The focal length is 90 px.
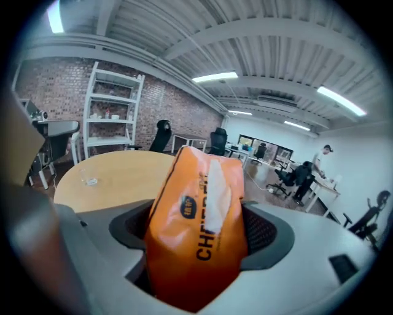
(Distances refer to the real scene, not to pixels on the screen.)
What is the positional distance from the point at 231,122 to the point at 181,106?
3407mm

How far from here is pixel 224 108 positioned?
15.522ft

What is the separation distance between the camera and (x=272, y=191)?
6.569ft

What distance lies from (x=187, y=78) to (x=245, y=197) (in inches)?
141.09

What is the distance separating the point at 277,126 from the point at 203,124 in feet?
13.157

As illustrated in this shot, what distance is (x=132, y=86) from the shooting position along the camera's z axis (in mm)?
1579

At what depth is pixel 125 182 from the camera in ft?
1.464

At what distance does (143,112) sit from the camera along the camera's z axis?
2.188 meters

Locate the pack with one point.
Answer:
(199, 215)

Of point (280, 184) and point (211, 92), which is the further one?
point (211, 92)

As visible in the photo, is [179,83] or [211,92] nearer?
[179,83]

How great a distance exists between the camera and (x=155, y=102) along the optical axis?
2349mm

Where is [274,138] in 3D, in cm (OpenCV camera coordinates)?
(421.8, -99.0, 416.1)

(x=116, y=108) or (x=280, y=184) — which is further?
(x=280, y=184)

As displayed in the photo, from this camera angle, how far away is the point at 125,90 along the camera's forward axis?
1597mm

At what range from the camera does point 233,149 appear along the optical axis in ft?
7.669

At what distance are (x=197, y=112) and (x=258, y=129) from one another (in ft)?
11.496

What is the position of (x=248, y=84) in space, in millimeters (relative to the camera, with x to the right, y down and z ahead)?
(1463, -2057, 2077)
